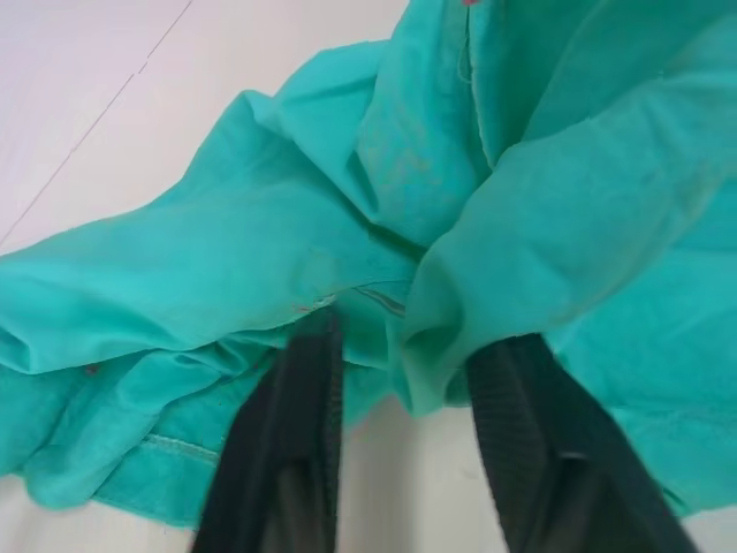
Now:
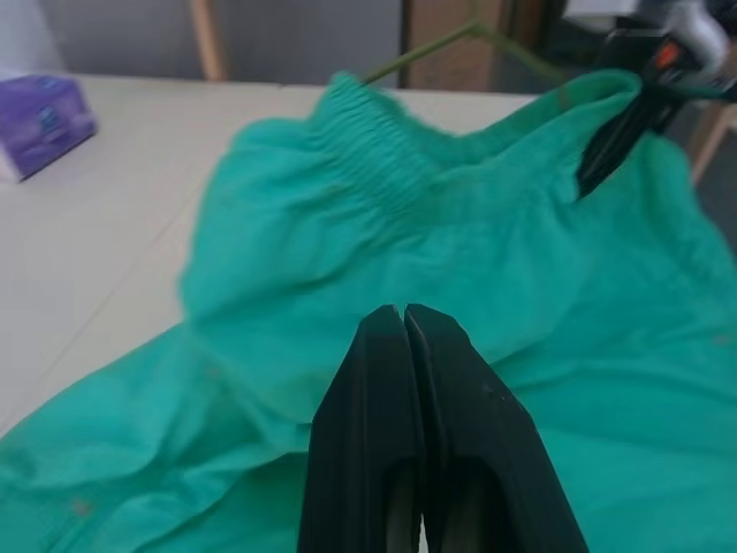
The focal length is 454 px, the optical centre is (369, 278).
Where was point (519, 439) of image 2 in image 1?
on the gripper
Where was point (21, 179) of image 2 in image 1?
out of view
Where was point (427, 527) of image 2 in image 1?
on the gripper
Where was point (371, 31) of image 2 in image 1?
out of view
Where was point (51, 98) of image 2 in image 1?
out of view
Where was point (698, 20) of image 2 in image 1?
out of view
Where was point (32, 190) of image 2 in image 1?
out of view
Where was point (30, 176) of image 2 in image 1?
out of view
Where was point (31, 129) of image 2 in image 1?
out of view
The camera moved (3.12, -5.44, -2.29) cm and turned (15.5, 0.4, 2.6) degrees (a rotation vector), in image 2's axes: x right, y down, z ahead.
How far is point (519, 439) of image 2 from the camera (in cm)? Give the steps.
Match in image 1: it moves with the camera, so can't triangulate
Estimated depth ≈ 6.2 cm
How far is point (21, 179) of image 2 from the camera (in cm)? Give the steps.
Match in image 1: out of view, so can't triangulate
Estimated depth ≈ 43.8 cm
